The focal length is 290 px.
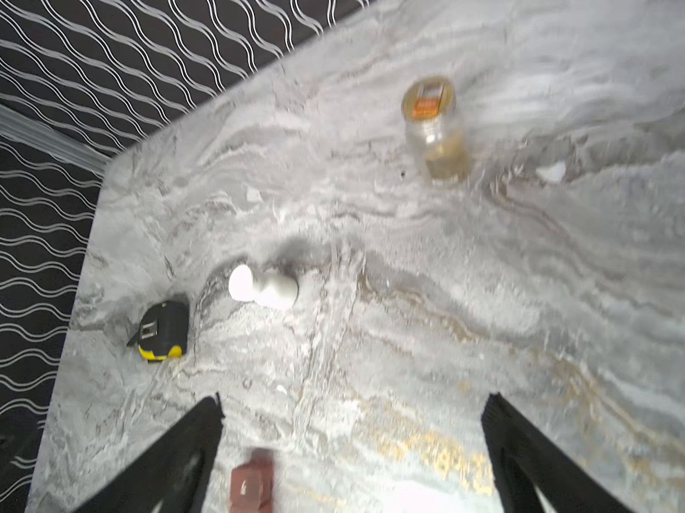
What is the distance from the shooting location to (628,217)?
0.210 metres

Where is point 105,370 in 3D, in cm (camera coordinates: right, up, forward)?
(-38.3, -17.3, 48.4)

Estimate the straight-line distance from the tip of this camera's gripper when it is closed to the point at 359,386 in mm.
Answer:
196

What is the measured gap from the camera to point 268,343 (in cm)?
34.3

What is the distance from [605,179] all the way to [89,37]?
729 millimetres

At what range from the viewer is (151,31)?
0.467 metres

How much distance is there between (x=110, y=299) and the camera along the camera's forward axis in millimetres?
532

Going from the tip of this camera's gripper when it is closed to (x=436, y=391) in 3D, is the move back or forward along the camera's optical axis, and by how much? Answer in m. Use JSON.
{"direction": "forward", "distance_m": 0.150}

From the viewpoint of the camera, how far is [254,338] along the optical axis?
355mm

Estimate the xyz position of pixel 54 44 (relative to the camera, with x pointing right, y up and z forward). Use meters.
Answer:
(-0.476, 0.330, 0.485)

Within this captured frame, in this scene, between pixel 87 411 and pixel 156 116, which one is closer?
pixel 87 411

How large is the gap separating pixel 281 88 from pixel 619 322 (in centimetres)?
48.1

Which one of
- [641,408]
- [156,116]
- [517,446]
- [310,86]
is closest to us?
[517,446]

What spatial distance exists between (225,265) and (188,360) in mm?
128

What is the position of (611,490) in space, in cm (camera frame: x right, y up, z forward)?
(17.5, -14.2, 18.3)

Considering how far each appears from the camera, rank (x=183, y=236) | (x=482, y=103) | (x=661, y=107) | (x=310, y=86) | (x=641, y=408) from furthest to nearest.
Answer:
(x=183, y=236), (x=310, y=86), (x=482, y=103), (x=661, y=107), (x=641, y=408)

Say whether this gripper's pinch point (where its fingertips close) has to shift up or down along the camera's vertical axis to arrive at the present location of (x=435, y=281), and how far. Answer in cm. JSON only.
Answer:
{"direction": "up", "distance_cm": 2.7}

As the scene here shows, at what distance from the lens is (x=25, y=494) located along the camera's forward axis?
540 millimetres

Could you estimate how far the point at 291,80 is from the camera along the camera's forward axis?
17.34 inches

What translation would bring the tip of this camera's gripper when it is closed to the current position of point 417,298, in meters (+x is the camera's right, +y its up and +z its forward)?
(0.069, 0.011, 0.176)

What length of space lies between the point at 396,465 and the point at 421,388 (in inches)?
2.49

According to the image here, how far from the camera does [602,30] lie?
9.75 inches

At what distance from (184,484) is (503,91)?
0.355 m

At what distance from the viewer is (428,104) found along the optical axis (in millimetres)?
205

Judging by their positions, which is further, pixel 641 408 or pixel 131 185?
pixel 131 185

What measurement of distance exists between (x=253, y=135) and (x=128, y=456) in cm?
46.0

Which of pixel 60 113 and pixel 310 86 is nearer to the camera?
pixel 310 86
